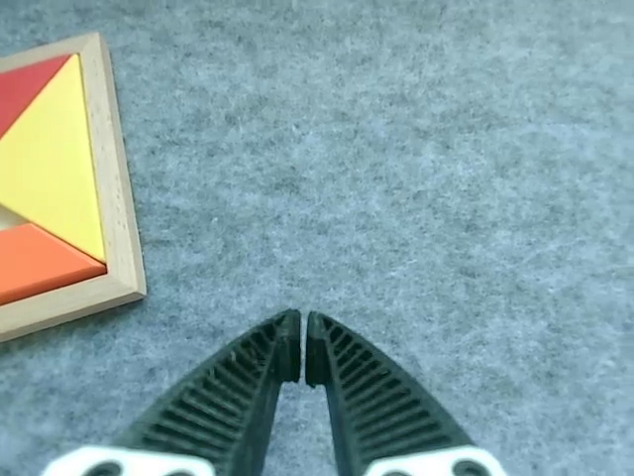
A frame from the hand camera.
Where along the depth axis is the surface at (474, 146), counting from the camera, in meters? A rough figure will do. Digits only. 0.17
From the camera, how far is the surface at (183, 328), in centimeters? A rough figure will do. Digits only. 16
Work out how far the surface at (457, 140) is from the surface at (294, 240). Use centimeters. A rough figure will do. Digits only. 7
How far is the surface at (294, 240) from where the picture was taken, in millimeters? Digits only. 165
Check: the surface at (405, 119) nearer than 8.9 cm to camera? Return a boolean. False
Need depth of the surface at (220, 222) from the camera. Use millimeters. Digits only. 170
